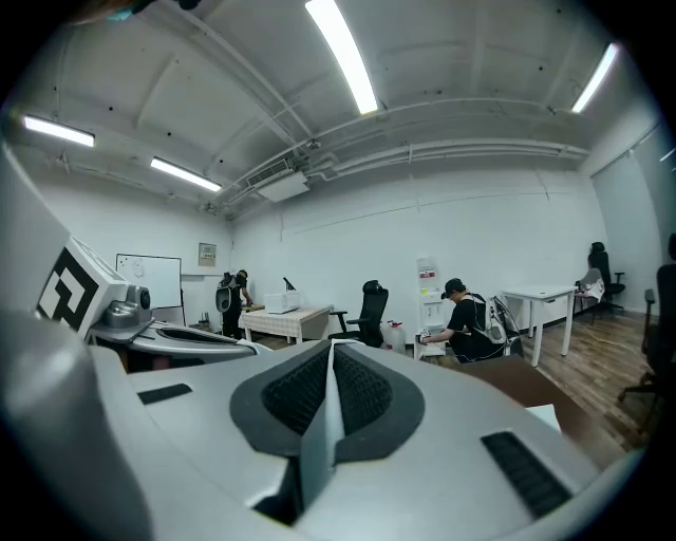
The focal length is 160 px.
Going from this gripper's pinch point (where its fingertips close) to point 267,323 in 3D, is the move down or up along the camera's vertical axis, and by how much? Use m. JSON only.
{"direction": "down", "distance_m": 0.662}

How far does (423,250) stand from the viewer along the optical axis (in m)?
2.091

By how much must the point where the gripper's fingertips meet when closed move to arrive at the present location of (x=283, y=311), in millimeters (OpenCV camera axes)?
(-619, 527, 1823)

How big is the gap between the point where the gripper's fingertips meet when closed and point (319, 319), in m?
2.537

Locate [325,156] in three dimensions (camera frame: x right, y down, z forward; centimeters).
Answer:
(-11.0, -166.6, 217.4)

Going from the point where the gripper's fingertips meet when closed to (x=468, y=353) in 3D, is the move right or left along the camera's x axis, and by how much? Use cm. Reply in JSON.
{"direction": "right", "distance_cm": 121.7}

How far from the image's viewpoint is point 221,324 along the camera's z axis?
3.196 m

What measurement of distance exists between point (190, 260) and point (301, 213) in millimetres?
2591

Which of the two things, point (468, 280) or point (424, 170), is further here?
point (424, 170)

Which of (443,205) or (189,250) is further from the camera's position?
(189,250)

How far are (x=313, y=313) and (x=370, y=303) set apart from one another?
2.362 ft

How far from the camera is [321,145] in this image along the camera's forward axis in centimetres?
222.6

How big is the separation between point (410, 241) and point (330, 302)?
1575mm

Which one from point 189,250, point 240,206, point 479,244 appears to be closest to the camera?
point 479,244

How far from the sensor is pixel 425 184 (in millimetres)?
2153

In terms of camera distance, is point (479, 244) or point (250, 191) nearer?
point (479, 244)

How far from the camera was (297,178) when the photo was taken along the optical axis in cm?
236.3

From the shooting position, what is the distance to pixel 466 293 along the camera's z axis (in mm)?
1275

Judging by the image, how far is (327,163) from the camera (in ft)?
7.055

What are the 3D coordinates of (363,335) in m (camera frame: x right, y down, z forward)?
(0.307, 0.701, 1.502)

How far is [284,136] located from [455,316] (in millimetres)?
3082

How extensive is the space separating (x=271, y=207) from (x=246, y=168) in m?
1.005

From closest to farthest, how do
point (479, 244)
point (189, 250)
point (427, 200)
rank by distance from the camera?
point (479, 244) < point (427, 200) < point (189, 250)

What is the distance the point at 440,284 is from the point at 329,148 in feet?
8.620

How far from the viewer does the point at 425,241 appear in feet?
6.856

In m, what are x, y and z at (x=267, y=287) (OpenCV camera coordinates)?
(-1.347, 0.465, 3.138)

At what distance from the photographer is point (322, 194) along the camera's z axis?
2.885 metres
